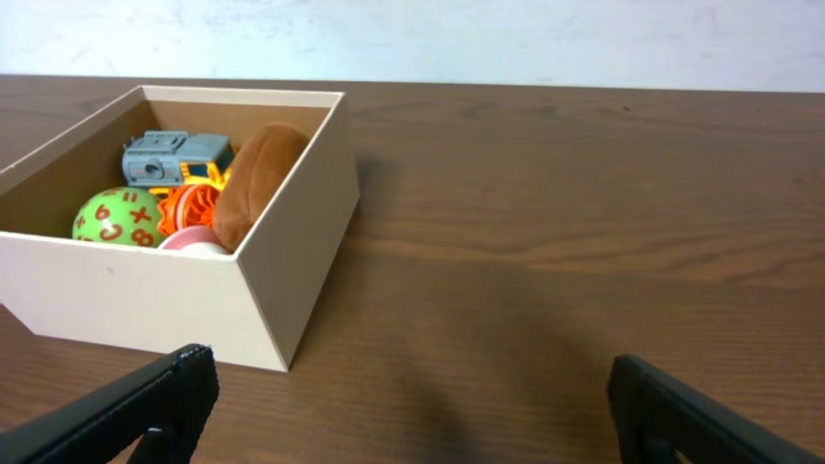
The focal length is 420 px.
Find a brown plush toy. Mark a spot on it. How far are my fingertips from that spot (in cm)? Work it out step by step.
Where the fingertips would meet: at (407, 383), depth: about 9.5 cm
Brown plush toy: at (271, 152), depth: about 29.4 cm
Ahead = object depth - fingertip depth = 29.4 - 9.5 = 19.9 cm
Right of the fingertips: about -9.7 cm
Down from the fingertips: about -8.9 cm
Total distance = sqrt(ahead^2 + right^2 + down^2) = sqrt(19.9^2 + (-9.7)^2 + (-8.9)^2) = 23.9 cm
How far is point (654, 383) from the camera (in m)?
0.08
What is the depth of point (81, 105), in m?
0.59
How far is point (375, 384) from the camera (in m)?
0.26
